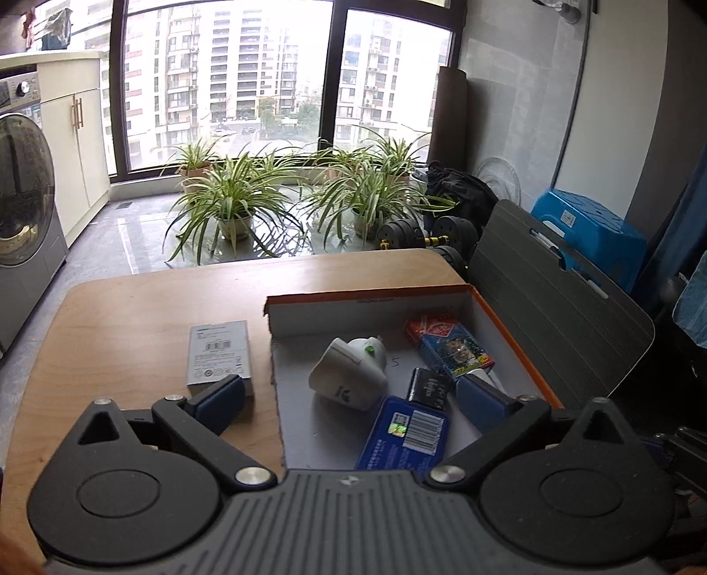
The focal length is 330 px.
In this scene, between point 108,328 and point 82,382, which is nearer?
point 82,382

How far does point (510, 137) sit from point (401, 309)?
1269mm

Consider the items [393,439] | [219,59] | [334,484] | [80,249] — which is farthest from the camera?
[219,59]

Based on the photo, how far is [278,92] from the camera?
1.421 m

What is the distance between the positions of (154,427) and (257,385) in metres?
0.186

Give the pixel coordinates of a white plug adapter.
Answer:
(345, 376)

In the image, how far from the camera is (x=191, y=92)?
1.297 meters

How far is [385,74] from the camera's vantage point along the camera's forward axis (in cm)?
142.2

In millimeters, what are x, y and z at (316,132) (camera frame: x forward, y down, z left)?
(1594, -920, 215)

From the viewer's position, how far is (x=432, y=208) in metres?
1.166

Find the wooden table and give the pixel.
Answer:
[133,310]

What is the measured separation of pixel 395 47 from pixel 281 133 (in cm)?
77.6

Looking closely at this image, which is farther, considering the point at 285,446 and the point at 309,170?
the point at 309,170

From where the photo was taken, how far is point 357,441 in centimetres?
23.2

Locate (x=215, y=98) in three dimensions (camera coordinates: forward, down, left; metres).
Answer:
(1.355, -1.066, 0.733)

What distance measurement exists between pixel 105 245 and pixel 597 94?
1.889 m

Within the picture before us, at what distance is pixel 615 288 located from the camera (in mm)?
497

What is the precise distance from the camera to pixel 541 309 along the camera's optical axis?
69.2 centimetres

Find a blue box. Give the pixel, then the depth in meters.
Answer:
(402, 436), 0.208 meters

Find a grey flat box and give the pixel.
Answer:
[218,356]

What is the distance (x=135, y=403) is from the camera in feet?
0.747

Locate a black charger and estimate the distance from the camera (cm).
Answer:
(431,389), 25.0 cm

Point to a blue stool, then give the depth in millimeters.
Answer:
(588, 230), 570 millimeters
